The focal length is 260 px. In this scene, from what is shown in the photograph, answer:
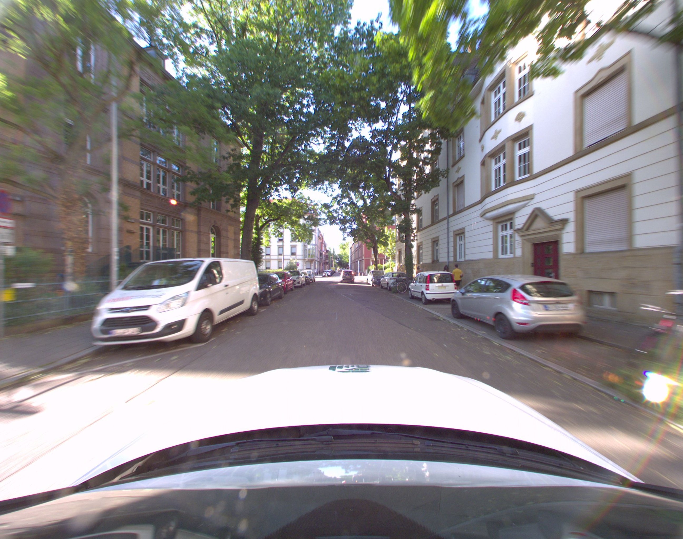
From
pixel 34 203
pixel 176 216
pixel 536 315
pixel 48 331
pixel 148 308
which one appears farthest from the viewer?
pixel 176 216

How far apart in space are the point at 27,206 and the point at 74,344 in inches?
430

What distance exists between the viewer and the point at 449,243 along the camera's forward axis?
1738cm

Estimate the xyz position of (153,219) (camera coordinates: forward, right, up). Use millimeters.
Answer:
(17752, -13390, 3309)

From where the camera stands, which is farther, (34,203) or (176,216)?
(176,216)

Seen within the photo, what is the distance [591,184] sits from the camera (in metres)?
7.60

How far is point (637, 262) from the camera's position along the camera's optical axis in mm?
6424

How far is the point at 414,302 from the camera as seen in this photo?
489 inches

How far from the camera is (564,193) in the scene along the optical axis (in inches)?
337

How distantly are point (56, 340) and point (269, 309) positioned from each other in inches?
221

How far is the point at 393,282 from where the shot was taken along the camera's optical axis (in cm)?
1798

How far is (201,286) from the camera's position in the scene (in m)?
5.72

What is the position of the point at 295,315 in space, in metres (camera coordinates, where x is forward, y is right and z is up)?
(8.42, -1.66, -1.56)

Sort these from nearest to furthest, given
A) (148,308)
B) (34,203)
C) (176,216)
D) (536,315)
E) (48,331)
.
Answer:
(148,308) → (536,315) → (48,331) → (34,203) → (176,216)

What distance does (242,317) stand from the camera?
8664 mm

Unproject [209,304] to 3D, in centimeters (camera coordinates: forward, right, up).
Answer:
(593, -317, -82)

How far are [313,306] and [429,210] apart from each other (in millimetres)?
14840

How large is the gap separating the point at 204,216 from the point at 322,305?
17.1 m

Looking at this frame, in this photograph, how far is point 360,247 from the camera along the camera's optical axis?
227 ft

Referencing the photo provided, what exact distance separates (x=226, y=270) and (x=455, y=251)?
14175 mm

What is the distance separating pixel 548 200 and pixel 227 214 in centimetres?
2575

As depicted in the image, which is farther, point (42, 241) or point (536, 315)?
point (42, 241)

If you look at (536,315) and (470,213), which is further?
(470,213)
